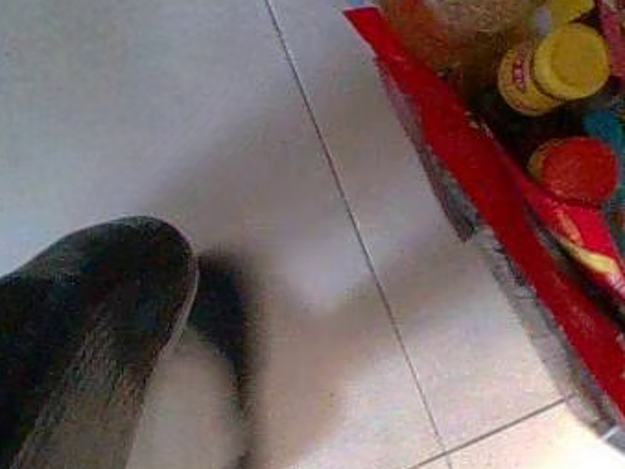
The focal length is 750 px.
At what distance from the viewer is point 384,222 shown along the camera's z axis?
661mm

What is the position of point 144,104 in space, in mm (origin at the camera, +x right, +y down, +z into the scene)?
(-143, -112, 647)

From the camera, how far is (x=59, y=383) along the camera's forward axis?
0.07 meters

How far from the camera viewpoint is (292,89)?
0.65 meters

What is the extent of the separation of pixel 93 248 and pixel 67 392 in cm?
2.3

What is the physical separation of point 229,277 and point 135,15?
23.9 centimetres

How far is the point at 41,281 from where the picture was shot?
0.08 meters

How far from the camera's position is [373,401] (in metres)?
0.67

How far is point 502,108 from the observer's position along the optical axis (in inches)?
13.85

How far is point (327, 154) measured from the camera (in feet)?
2.15

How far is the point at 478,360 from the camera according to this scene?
0.67 meters

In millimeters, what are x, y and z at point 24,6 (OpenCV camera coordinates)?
(-243, -193, 639)

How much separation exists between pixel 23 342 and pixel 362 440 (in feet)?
2.07

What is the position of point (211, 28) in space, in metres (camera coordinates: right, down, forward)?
(-0.087, -0.178, 0.644)

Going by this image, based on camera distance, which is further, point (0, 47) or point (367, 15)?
point (0, 47)

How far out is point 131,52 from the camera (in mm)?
644

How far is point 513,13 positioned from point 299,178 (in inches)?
14.23

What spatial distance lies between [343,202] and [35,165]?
26.3 centimetres

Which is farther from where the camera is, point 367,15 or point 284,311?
point 284,311

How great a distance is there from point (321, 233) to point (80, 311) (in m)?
0.58
